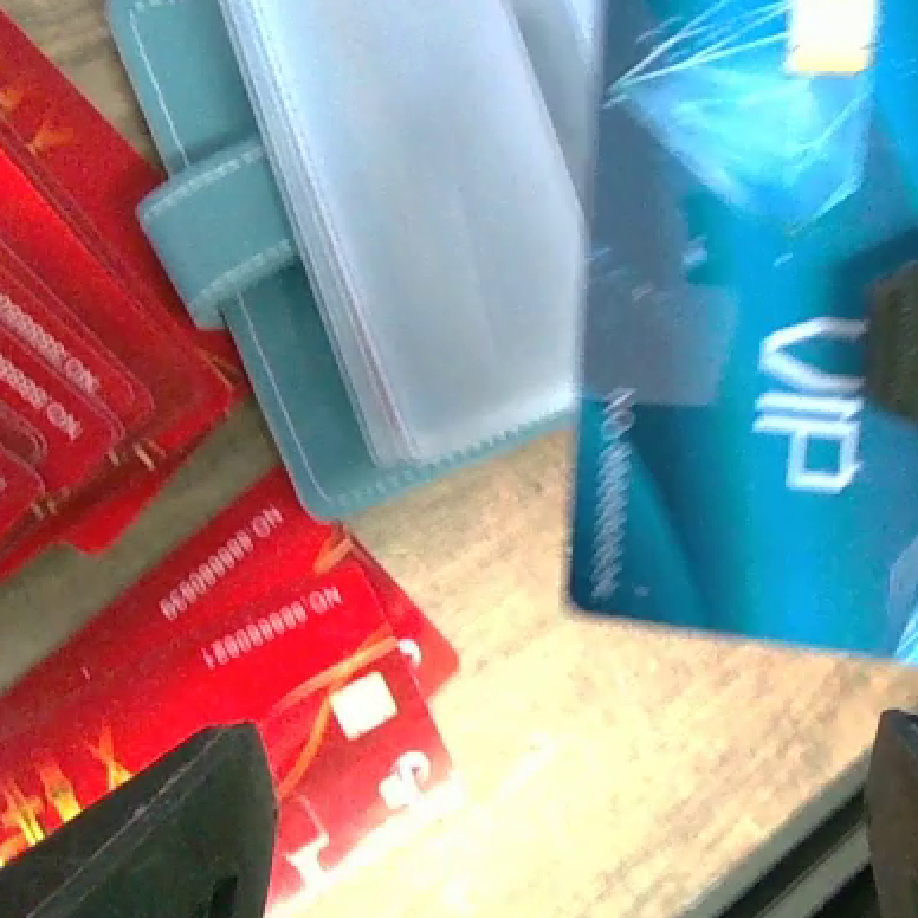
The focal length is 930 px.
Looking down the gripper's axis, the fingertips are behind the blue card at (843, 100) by 3.8 centimetres.
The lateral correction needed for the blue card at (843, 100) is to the right.
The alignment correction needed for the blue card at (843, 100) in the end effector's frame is 3.1 centimetres to the right and 6.2 centimetres up.
